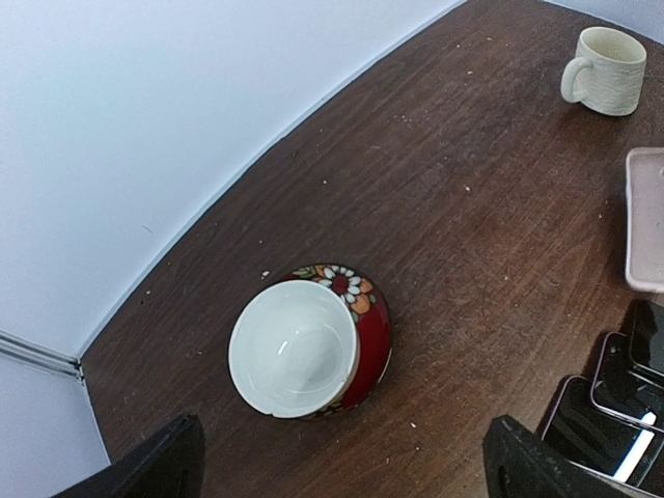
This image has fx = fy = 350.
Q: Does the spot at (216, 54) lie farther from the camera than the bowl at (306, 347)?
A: Yes
